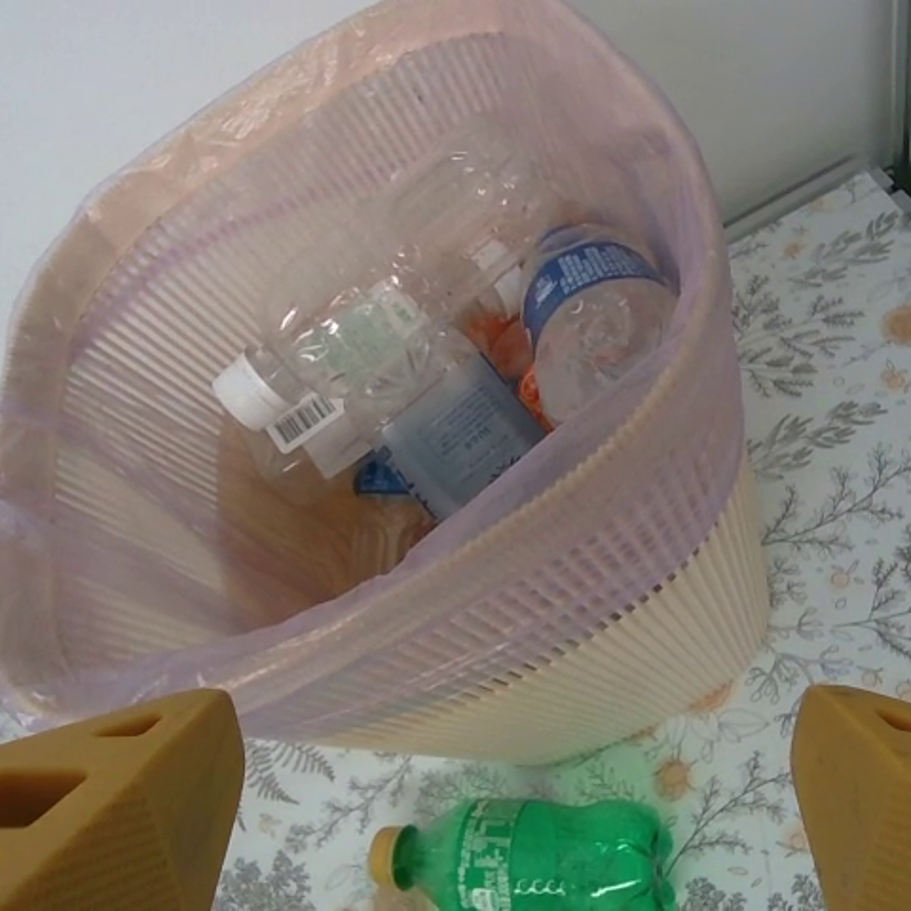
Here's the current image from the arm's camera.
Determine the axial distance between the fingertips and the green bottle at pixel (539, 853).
Something like 0.168 m.
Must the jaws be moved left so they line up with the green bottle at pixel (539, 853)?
No.
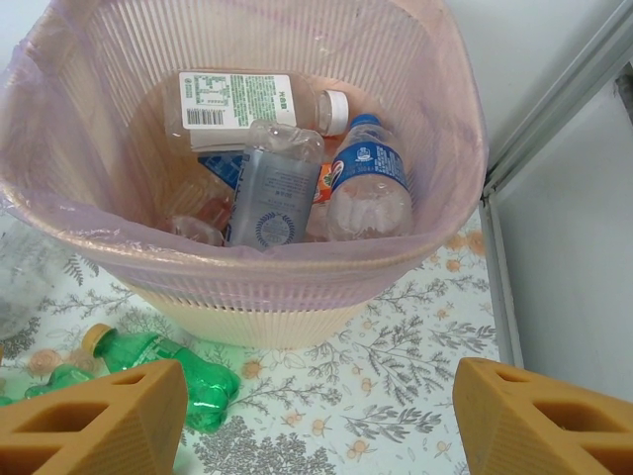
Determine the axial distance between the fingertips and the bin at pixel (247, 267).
Something like 0.072 m.
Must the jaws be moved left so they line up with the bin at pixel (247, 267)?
Yes.
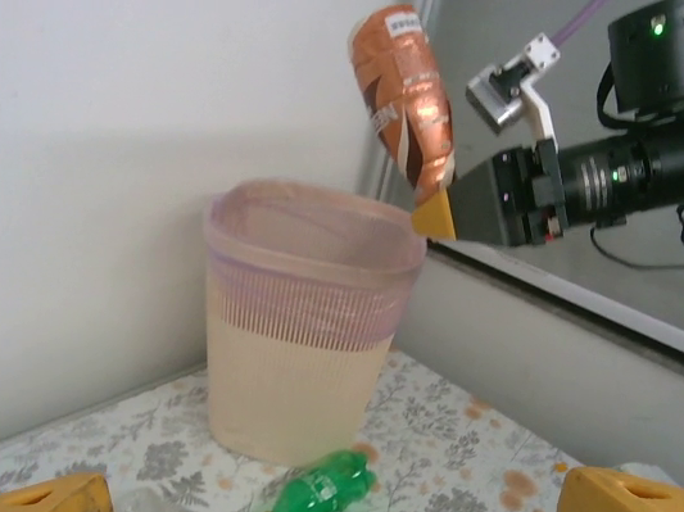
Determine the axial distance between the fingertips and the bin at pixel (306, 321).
Something like 0.383 m.
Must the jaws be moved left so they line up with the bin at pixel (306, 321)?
Yes.
